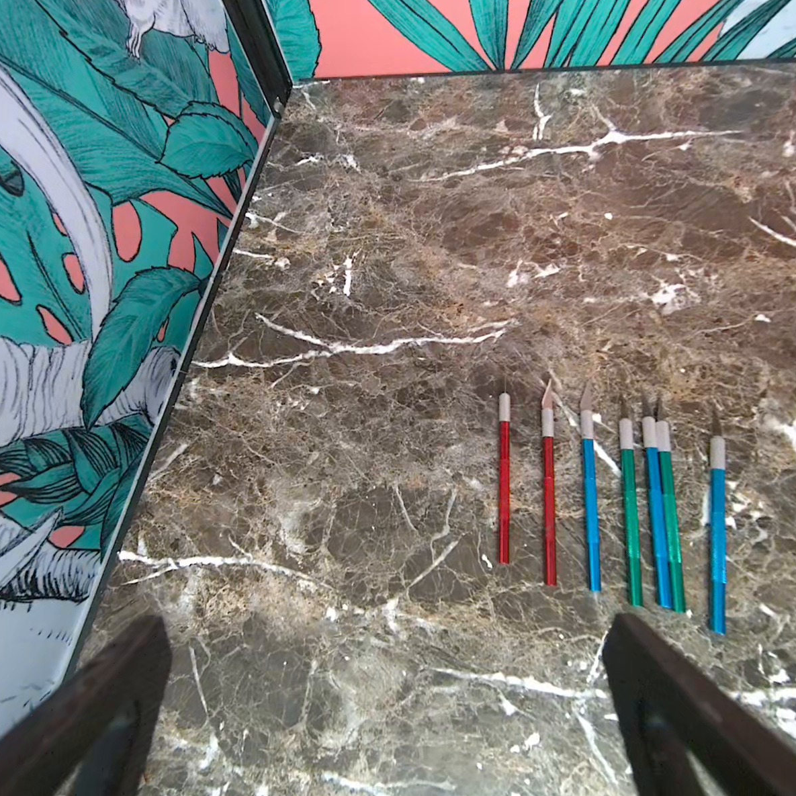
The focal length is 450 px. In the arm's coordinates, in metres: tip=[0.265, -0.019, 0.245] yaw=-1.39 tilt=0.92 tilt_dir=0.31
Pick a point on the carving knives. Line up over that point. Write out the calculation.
Carving knives: at (592, 514)
Spot straight below the gripper: (442, 617)
Offset right in the image ≈ 0.104 m
Offset up in the image ≈ 0.058 m
Image right, in the arm's axes = (cos(yaw), sin(yaw)) = (cos(-1.39), sin(-1.39)) = (0.180, -0.984)
Image up, in the arm's axes = (-sin(yaw), cos(yaw)) = (0.984, 0.180)
Move = offset right × image right + offset up × image up = 0.104 × (0.180, -0.984) + 0.058 × (0.984, 0.180) = (0.076, -0.092) m
Goal = tip + move = (0.265, -0.019) + (0.076, -0.092) = (0.341, -0.111) m
Length of the move = √(0.076² + (-0.092)²) = 0.119 m
Lined up before moving (within 0.02 m)? 0.119 ≥ 0.02, so no
